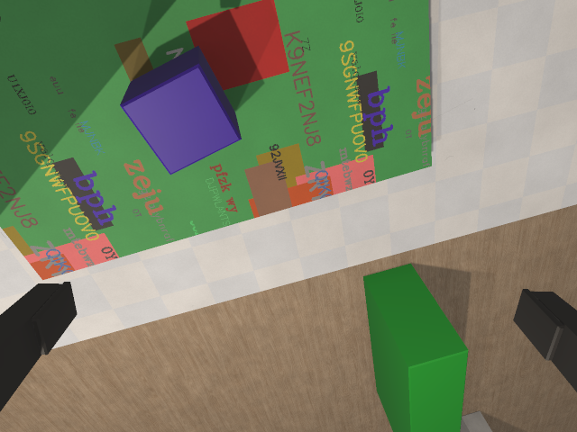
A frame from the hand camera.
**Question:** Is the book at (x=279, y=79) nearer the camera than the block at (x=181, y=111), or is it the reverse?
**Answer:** the block

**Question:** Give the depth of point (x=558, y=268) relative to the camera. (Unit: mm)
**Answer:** 1673 millimeters

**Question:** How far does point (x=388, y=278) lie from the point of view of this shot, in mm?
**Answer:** 1456 millimeters

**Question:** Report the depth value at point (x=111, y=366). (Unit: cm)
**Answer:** 150.7 centimeters

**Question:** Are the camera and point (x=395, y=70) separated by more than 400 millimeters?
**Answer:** no

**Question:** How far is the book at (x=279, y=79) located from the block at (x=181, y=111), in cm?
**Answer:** 5.8 centimeters

